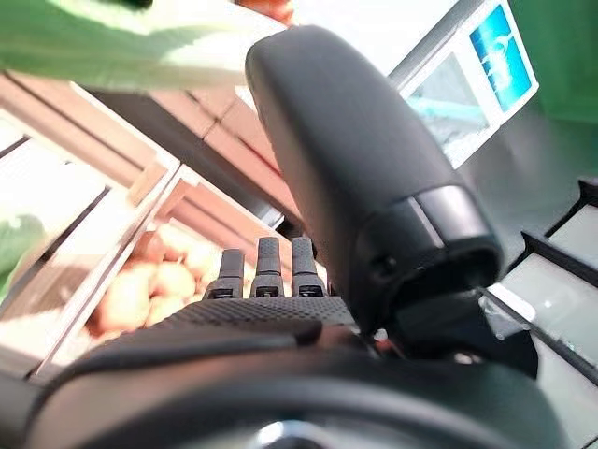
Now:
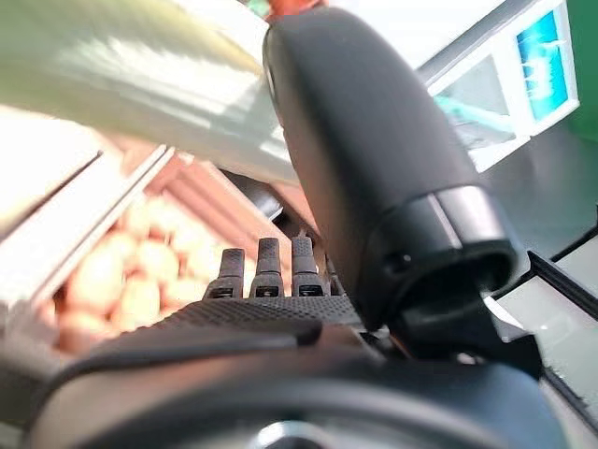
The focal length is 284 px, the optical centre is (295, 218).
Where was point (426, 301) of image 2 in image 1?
on the gripper
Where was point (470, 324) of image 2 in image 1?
on the gripper
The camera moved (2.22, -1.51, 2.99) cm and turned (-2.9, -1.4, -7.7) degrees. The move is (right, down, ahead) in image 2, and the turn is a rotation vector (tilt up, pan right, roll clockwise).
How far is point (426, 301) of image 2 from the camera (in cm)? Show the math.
Same point in image 1: it moves with the camera, so can't triangulate
Estimated depth: about 5.8 cm
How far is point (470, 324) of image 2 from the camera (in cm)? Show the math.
Same point in image 1: it moves with the camera, so can't triangulate
Estimated depth: about 5.5 cm
